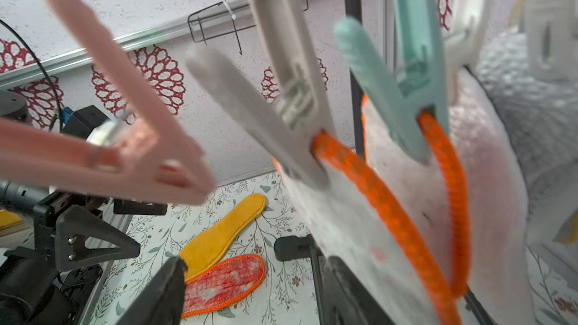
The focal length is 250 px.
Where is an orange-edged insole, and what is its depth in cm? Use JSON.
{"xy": [230, 280], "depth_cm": 42.4}
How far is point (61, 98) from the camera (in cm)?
59.2
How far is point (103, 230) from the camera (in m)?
0.255
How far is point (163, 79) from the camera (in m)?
0.596
